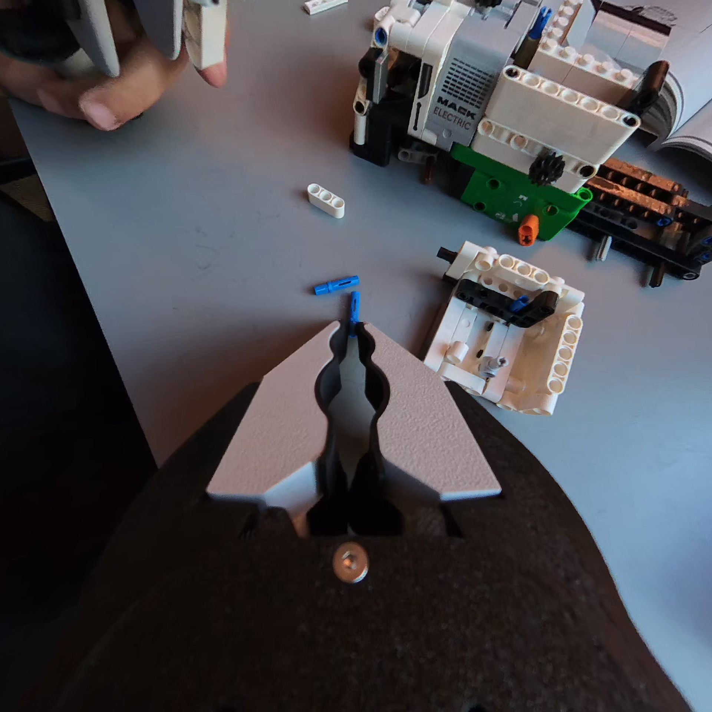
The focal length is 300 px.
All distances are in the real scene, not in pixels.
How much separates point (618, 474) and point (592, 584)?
12.6 cm

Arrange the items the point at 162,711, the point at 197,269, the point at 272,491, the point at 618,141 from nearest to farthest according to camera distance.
the point at 162,711 < the point at 272,491 < the point at 618,141 < the point at 197,269

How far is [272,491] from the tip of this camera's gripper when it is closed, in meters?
0.100

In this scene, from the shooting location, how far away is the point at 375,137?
0.168 m

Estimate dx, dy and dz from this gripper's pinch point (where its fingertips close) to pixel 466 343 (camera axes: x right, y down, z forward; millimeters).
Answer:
(58, 9, 1)

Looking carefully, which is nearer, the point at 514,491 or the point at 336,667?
the point at 336,667

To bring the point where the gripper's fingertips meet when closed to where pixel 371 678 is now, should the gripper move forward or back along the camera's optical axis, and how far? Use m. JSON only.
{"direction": "back", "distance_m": 0.114}

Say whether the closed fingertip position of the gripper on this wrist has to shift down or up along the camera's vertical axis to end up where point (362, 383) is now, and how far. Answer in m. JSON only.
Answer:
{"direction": "down", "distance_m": 0.029}

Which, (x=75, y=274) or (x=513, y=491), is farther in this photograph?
(x=75, y=274)

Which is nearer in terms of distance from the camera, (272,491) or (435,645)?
(435,645)

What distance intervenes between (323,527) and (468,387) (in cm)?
9.1

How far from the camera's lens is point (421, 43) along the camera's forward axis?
121 mm

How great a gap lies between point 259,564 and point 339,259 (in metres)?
0.145

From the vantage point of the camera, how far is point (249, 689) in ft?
0.124

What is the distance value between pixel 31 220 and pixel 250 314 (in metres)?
0.135

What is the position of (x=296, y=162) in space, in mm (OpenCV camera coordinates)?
(-36, -117, 180)

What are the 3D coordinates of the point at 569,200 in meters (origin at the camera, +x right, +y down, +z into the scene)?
(0.104, -0.076, 0.146)

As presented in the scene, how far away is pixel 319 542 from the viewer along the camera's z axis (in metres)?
0.052

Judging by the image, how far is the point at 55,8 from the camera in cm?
9.3

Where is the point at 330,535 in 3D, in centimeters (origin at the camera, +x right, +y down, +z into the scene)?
(-1.1, 7.8, 12.9)

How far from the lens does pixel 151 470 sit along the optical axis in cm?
13.4

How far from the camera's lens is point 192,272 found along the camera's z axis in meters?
0.158

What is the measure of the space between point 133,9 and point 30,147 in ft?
0.328

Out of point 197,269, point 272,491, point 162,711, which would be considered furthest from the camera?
point 197,269

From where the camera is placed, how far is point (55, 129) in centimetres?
17.6

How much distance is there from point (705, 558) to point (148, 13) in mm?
319

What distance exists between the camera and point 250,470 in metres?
0.068
